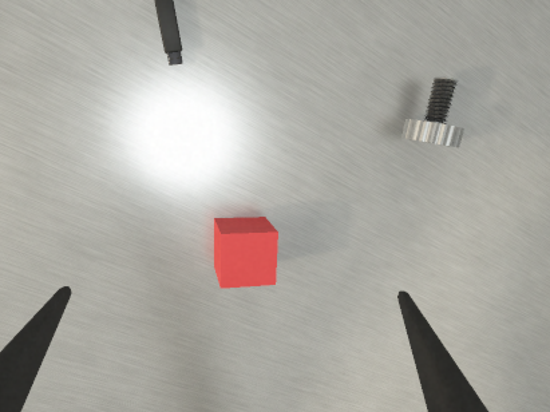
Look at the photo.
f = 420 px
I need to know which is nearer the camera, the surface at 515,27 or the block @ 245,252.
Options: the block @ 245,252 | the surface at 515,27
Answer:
the block @ 245,252
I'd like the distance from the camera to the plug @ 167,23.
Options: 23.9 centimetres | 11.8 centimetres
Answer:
23.9 centimetres
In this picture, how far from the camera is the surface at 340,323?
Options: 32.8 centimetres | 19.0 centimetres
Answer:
32.8 centimetres
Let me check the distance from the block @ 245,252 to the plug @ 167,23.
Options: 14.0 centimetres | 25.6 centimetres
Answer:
14.0 centimetres
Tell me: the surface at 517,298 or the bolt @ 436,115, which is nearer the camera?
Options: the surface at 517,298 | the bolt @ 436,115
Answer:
the bolt @ 436,115
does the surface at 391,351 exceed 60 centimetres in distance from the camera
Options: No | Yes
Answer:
No
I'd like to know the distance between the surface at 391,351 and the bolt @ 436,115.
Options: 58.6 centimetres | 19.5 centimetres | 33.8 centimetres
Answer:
19.5 centimetres
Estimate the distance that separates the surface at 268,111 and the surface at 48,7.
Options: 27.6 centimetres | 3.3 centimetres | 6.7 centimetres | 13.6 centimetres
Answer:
13.6 centimetres
